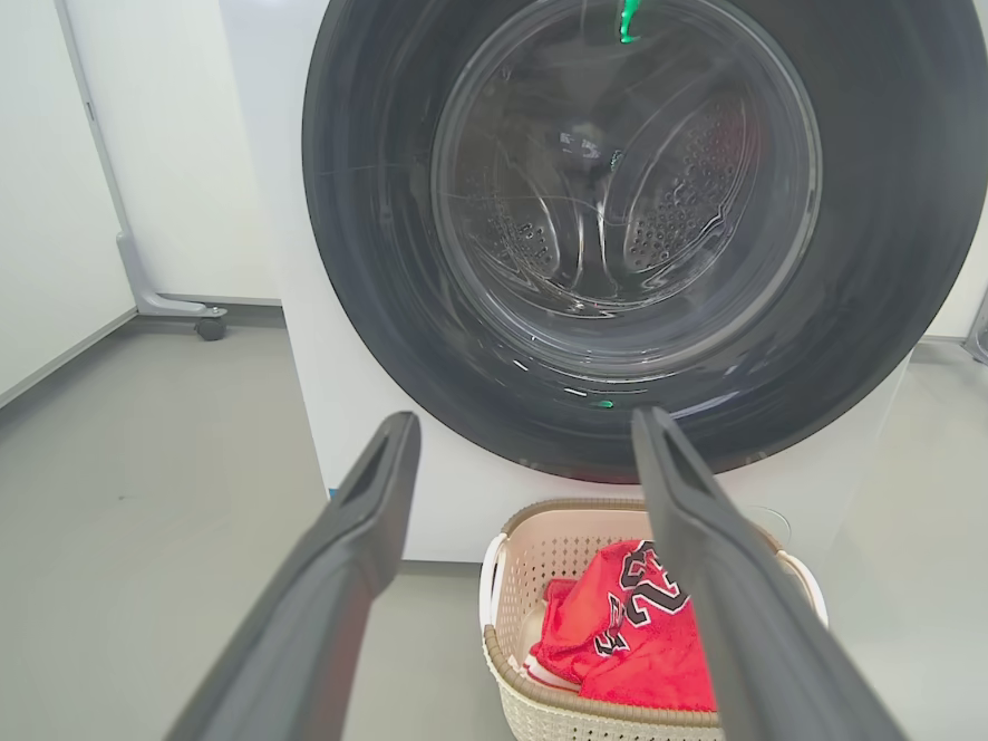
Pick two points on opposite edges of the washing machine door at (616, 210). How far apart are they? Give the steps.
True span ≈ 47.1 cm
Endpoints: (309, 210), (978, 210)
Span in the image = 978 − 309 = 669 px
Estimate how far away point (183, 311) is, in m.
1.079
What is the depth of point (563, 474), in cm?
53.0
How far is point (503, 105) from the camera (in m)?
0.430
